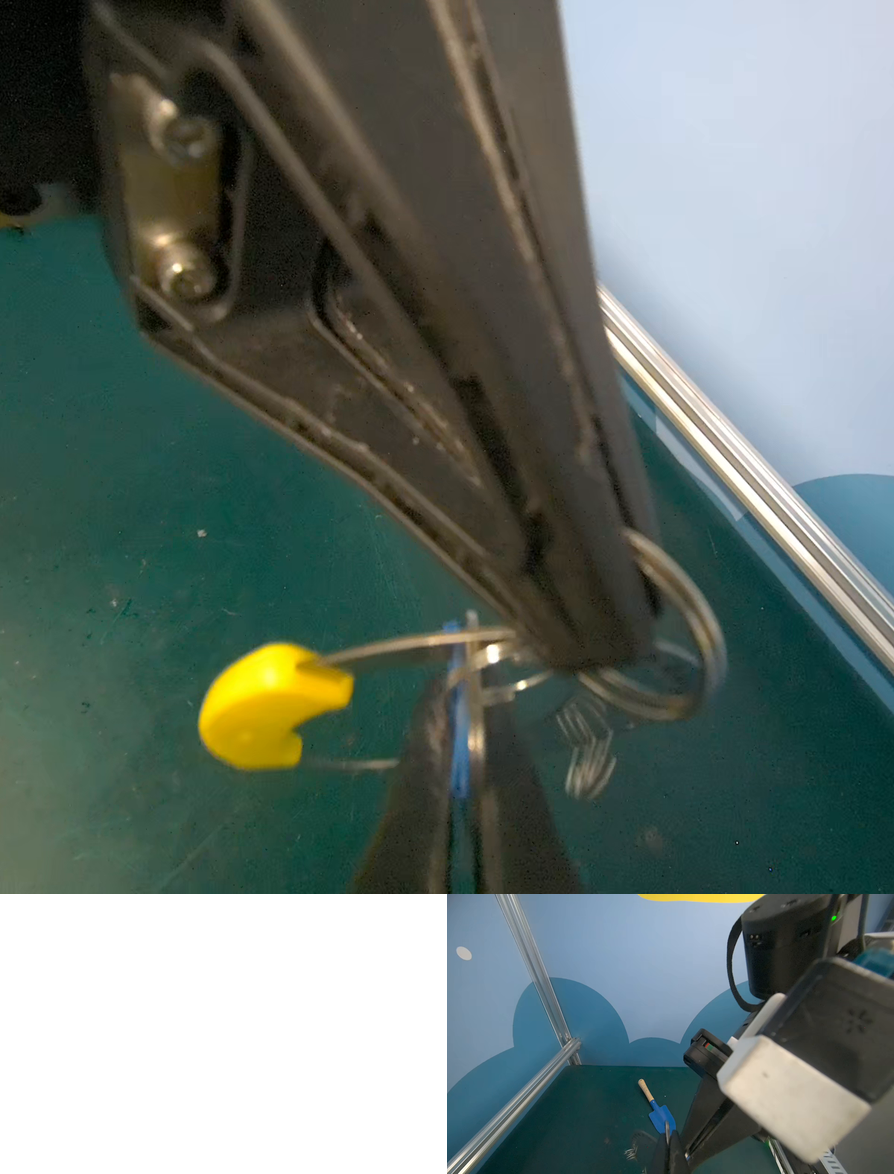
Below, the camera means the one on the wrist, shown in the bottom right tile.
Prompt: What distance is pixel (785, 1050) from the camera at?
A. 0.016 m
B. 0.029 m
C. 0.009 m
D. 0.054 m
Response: D

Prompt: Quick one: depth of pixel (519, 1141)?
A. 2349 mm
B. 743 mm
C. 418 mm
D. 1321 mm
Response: C

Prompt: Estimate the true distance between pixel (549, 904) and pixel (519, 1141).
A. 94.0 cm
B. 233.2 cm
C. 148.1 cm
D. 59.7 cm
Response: D

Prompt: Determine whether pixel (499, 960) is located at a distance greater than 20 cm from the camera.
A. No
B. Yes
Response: B

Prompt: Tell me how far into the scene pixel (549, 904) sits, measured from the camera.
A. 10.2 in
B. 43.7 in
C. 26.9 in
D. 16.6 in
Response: D

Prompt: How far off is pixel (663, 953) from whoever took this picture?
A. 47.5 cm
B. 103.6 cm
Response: A

